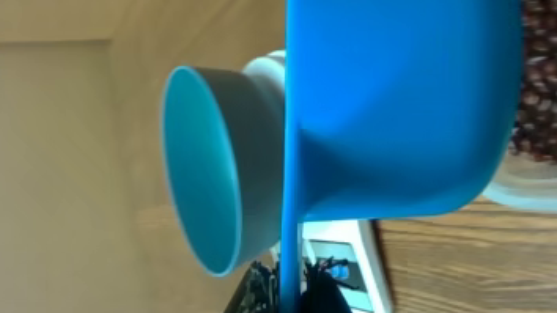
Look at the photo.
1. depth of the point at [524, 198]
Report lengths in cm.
19.4
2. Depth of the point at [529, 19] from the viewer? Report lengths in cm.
20.0
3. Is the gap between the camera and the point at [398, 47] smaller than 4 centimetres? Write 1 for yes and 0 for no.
0
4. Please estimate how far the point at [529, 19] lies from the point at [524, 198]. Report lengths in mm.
73
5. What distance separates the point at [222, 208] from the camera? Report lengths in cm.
47.6
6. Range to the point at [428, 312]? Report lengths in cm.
35.2
